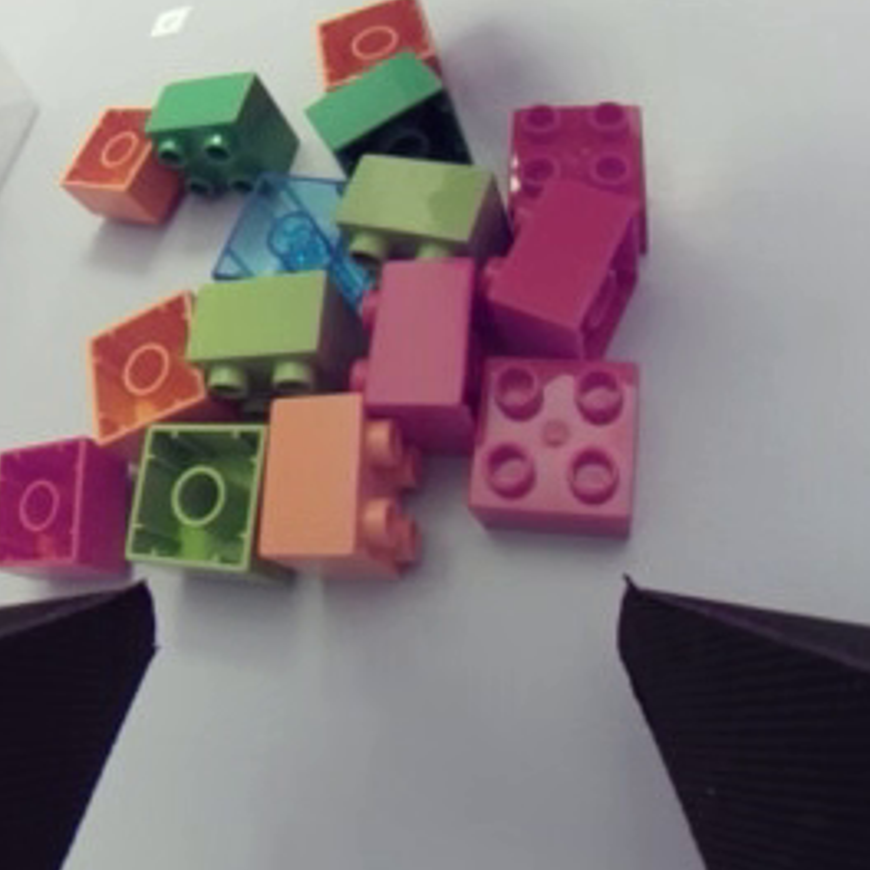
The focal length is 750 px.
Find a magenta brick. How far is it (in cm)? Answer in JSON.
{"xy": [558, 285], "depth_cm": 13.7}
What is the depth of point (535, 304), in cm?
13.7
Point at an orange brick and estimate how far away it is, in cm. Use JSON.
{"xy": [344, 466], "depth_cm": 13.8}
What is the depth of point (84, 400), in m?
0.205
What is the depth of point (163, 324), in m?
0.179
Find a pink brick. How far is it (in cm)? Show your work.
Position in the image: (551, 482)
Edge pixels: (549, 529), (558, 361)
Span in the image = √((558 - 549)² + (529 - 361)²) = 168 px
Physical span ≈ 3.3 cm
Distance = focal length × physical span / span in the image = 750 × 3.3 / 168 = 14.7 cm
